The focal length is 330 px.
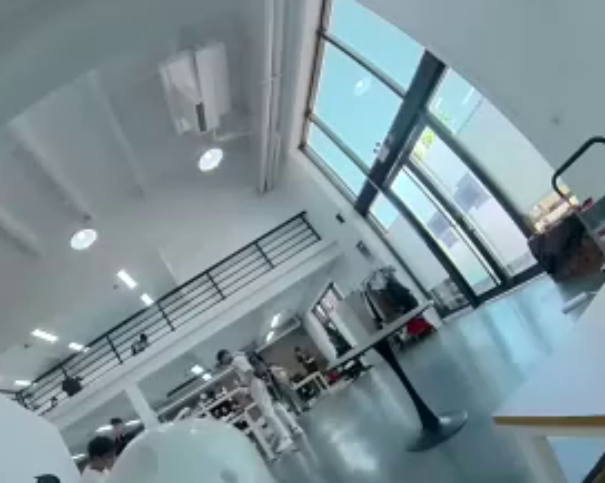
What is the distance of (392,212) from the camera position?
18.692 feet

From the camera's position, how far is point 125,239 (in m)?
6.737

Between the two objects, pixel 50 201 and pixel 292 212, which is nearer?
pixel 50 201

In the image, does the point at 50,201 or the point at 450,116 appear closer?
the point at 450,116

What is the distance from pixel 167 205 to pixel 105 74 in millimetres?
3218

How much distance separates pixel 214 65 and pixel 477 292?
512.0cm

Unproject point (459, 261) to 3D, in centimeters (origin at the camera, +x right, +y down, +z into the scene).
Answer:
(231.1, 22.0, 505.3)

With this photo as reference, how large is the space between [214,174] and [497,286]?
5.791m

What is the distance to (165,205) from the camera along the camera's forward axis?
715.9 centimetres

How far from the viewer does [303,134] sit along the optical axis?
655.2cm

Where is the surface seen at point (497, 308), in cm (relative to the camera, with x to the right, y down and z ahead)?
(257.2, 74.3, 431.2)

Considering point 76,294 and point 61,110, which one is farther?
point 76,294

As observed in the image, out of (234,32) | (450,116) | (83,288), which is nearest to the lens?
(450,116)

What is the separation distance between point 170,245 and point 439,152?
5.318 meters

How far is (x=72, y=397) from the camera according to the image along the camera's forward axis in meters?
5.161

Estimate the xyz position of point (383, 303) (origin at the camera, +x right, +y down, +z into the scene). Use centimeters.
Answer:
(141.2, 102.2, 586.5)

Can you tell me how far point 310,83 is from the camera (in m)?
5.613

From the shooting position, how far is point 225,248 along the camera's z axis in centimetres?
708.6

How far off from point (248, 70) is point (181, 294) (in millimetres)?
4390

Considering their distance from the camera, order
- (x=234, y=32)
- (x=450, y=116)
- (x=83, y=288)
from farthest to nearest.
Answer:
(x=83, y=288) > (x=234, y=32) > (x=450, y=116)

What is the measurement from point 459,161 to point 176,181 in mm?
5561

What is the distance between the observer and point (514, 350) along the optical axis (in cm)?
253.0

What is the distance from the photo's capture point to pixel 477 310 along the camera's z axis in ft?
16.351
